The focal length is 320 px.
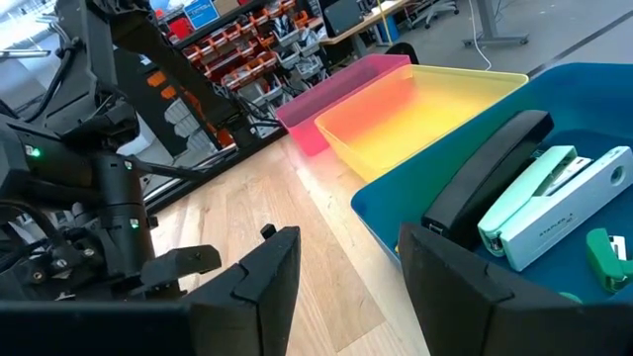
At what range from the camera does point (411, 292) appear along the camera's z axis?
0.307ft

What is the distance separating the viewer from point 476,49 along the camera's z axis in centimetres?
304.2

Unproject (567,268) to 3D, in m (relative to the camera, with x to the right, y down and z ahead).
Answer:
(0.172, 0.061, 0.218)

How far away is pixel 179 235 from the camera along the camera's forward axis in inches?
22.82

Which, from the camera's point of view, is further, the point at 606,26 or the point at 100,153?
the point at 606,26

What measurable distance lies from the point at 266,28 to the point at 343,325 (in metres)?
2.314

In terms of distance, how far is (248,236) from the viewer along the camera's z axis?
0.461 metres

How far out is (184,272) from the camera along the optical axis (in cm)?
23.2

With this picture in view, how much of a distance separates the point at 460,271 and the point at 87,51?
424 millimetres

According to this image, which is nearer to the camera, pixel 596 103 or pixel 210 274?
pixel 596 103

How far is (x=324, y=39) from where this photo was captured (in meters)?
2.314

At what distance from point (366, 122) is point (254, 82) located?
6.448ft

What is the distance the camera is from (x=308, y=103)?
0.725 meters

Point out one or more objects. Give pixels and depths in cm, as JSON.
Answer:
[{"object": "green stapler remover", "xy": [604, 254], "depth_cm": 19.8}, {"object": "mint stapler", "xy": [549, 198], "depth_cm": 23.4}, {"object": "black stapler", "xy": [486, 178], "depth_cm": 26.0}]

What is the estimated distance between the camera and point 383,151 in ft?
1.563

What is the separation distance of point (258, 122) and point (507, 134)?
0.585 meters

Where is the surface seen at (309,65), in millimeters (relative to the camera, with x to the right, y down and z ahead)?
(-62, -850, 2365)

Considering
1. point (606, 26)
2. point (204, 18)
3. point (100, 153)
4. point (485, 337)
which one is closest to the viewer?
point (485, 337)
